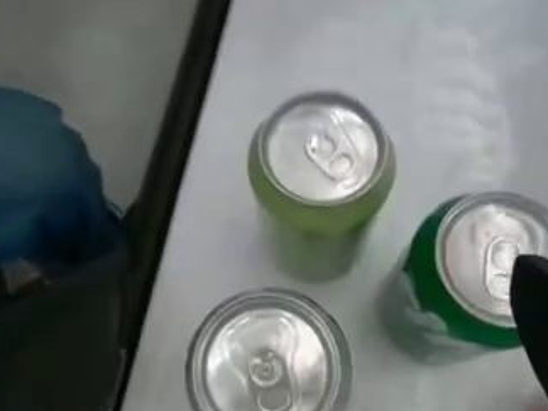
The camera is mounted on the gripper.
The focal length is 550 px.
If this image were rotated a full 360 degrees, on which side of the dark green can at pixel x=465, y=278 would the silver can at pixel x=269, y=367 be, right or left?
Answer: Left.
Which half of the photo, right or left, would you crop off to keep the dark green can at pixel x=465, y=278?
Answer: Left.
